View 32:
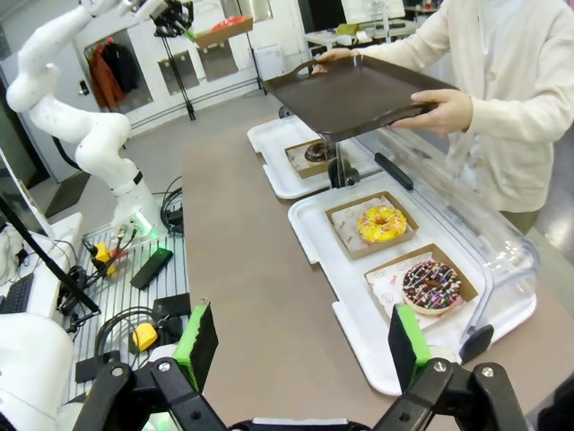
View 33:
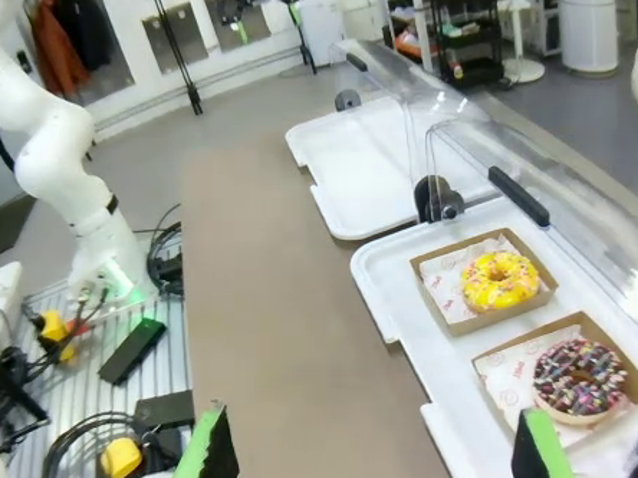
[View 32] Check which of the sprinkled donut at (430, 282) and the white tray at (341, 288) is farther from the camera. The white tray
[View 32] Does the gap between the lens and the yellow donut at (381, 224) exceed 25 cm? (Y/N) Y
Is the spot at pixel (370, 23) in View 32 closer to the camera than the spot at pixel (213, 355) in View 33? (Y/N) N
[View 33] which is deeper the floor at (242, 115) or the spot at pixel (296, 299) The floor at (242, 115)
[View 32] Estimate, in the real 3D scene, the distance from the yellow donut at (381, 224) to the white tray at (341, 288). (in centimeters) 14.7 cm
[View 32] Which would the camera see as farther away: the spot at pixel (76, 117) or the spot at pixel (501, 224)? The spot at pixel (76, 117)
